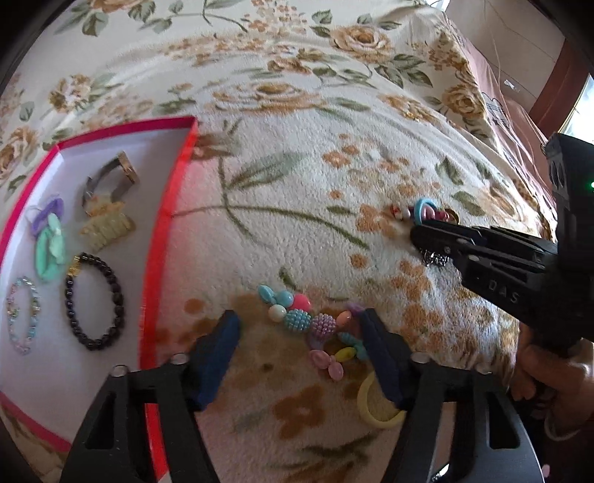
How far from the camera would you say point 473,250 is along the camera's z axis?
11.1 cm

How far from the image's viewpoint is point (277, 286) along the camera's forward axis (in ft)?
0.44

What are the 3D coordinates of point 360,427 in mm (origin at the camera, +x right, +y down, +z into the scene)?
(32, 94, 94)

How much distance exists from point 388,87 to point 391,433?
563 mm

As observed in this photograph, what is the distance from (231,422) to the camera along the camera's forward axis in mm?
91

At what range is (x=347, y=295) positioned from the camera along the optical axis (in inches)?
5.35

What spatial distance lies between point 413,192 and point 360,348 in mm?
161

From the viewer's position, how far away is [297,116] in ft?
0.75

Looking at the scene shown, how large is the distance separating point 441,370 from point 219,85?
38.1 cm

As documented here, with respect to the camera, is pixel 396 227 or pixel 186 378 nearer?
pixel 186 378

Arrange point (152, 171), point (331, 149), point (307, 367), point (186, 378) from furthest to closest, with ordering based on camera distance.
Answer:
point (331, 149)
point (152, 171)
point (307, 367)
point (186, 378)

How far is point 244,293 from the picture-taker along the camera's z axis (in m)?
0.13

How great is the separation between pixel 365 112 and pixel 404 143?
0.07 metres

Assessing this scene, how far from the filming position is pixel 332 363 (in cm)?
11.1

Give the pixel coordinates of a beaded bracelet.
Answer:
(316,328)

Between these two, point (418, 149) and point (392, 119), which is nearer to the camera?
point (418, 149)

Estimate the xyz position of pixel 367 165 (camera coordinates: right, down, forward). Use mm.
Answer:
(66, -87, 207)

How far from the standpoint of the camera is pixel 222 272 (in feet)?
0.44
